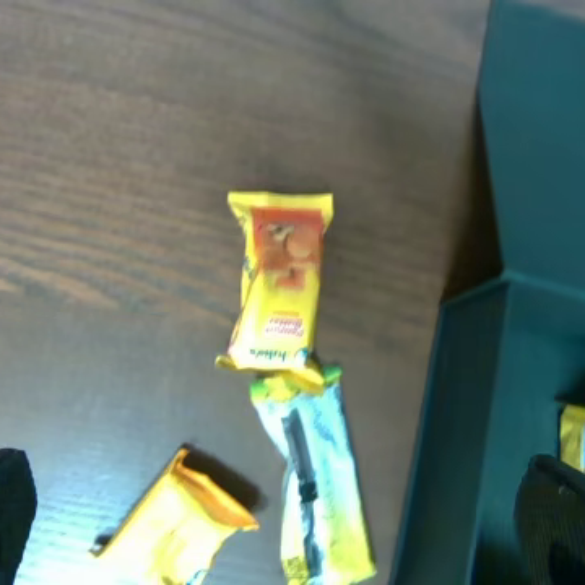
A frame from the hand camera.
If you numbered the small yellow packet located at (x=187, y=514) and the orange-yellow packet located at (x=285, y=220) from left to right, which would get number 1: the small yellow packet located at (x=187, y=514) or the orange-yellow packet located at (x=285, y=220)?
The small yellow packet.
To pan the camera from the small yellow packet located at (x=187, y=514) toward the orange-yellow packet located at (x=285, y=220), which way should it not turn, right or left?
Left.
